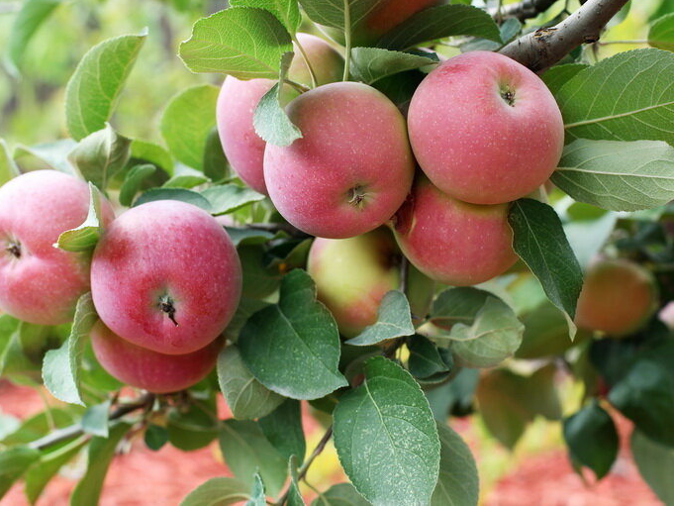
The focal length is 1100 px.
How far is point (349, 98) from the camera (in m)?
0.502
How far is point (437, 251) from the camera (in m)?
0.520
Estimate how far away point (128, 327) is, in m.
0.537
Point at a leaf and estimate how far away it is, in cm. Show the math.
Position in the image: (547, 253)
Opposite edges: (522, 198), (574, 336)
Size in pixels = sqrt((574 - 522)^2 + (336 - 198)^2) = 147 px
Real size: about 6.8 cm
Depth = focal length * real size / size in pixels = 1100 * 6.8 / 147 = 50.9 cm
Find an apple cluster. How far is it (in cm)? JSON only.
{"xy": [124, 275], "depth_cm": 52.9}
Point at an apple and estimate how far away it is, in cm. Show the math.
Position in the image: (249, 97)
Opposite edges: (226, 156), (323, 40)
Size in pixels = sqrt((323 - 226)^2 + (156 - 40)^2) = 151 px
Real size: about 7.8 cm
Depth = focal length * real size / size in pixels = 1100 * 7.8 / 151 = 56.8 cm
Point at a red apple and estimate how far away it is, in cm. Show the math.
Position in the image: (166, 277)
Opposite edges: (125, 212), (206, 345)
Size in pixels = sqrt((206 - 125)^2 + (345 - 212)^2) = 156 px
Real size: about 7.6 cm
Depth = focal length * real size / size in pixels = 1100 * 7.6 / 156 = 53.6 cm
